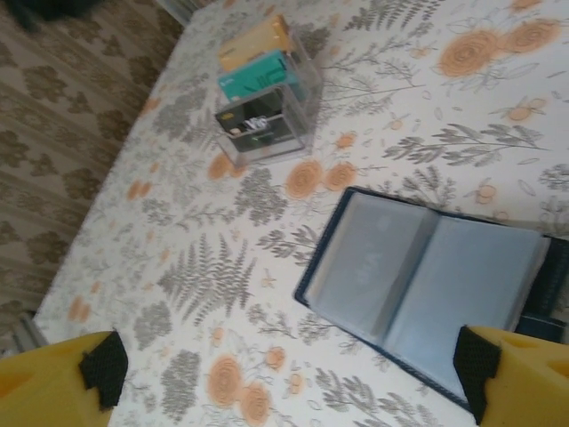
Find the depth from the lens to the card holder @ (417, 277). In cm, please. 22.1 centimetres
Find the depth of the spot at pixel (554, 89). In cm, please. 22.6 centimetres
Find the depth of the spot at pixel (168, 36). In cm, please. 80.0 centimetres
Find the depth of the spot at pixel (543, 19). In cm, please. 25.1 centimetres
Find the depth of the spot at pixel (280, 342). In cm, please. 27.7 centimetres
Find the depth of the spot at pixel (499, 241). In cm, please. 19.5 centimetres
